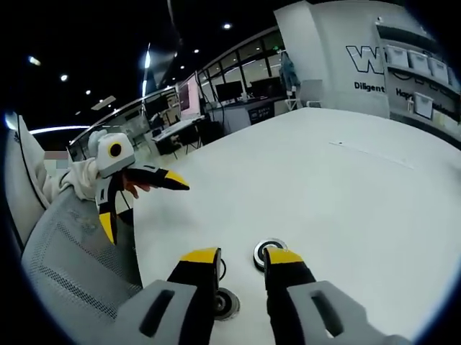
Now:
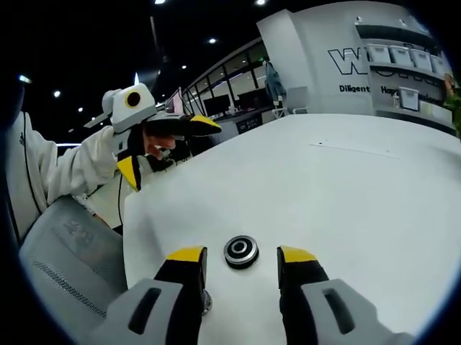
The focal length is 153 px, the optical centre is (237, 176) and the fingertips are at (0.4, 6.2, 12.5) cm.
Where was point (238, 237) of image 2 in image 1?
[267, 239]
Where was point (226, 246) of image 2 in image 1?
[256, 249]
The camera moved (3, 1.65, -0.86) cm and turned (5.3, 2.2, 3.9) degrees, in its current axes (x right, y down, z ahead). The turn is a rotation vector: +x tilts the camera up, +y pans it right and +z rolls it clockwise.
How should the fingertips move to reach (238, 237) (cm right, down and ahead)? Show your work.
Same point in image 1: (267, 239)
Lens distortion: too large to triangulate
Depth ≈ 18.5 cm
Right of the camera ≈ 0.1 cm
Down from the camera ≈ 7.9 cm
Offset = (right, down, depth) - fingertips = (0.1, 7.9, 18.5) - (0.4, 6.2, 12.5) = (-0.3, 1.7, 6.0) cm
If I closed now, would that point be between the fingertips? no
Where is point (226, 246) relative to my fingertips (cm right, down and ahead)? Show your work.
Same point in image 1: (256, 249)
Lens distortion: too large to triangulate
Depth ≈ 17.6 cm
Right of the camera ≈ -1.4 cm
Down from the camera ≈ 8.8 cm
Offset = (right, down, depth) - fingertips = (-1.4, 8.8, 17.6) - (0.4, 6.2, 12.5) = (-1.8, 2.6, 5.1) cm
If I closed now, would that point be between the fingertips? no
